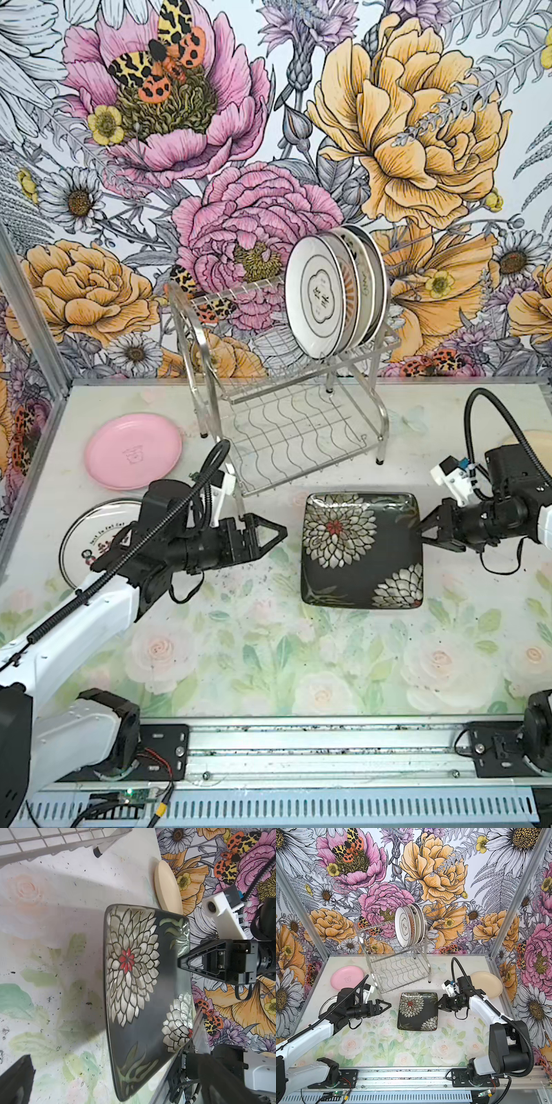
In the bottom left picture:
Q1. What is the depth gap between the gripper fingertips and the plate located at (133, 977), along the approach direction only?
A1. 113 millimetres.

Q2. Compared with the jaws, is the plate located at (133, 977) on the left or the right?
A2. Right.

